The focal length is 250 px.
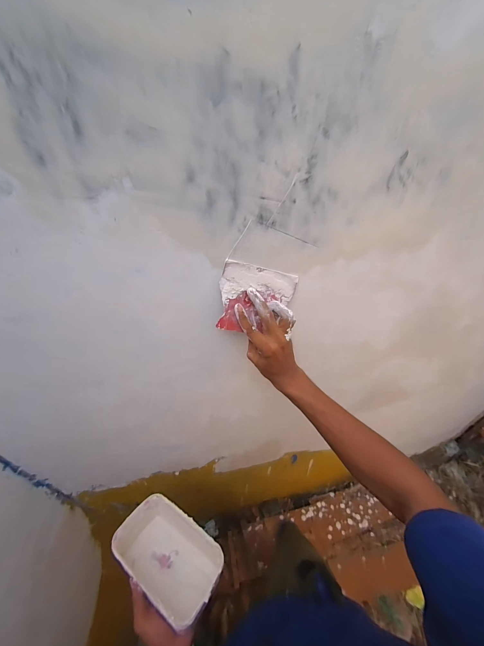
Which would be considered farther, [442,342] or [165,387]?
[442,342]

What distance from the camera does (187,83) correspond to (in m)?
0.231

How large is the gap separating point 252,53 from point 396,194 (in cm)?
24.9

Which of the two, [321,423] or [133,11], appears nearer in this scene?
[133,11]

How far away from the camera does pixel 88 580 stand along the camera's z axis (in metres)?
0.743

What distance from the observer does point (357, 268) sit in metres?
0.419

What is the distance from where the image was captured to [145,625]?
15.29 inches

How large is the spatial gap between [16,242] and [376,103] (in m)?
0.423

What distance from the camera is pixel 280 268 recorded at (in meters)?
0.386

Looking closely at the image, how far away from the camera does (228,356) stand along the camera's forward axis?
1.618ft

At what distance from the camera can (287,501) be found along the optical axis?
1.268 meters

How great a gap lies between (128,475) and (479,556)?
0.783 meters

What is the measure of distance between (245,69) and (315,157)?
0.111 meters

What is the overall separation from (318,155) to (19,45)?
0.919 feet

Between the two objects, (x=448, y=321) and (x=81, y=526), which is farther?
(x=81, y=526)

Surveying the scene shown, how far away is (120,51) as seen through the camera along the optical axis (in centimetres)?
21.1

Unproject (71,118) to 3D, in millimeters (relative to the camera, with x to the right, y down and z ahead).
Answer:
(-153, -184, 227)

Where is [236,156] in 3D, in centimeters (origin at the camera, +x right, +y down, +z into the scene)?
(-0.6, -18.2, 27.7)

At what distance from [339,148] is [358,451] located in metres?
0.393

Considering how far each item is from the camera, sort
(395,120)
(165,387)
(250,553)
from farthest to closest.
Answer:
(250,553) → (165,387) → (395,120)

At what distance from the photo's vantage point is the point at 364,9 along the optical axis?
8.76 inches

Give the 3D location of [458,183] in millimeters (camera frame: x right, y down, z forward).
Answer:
(309, -198, 359)

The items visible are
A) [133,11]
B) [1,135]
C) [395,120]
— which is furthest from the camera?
[395,120]
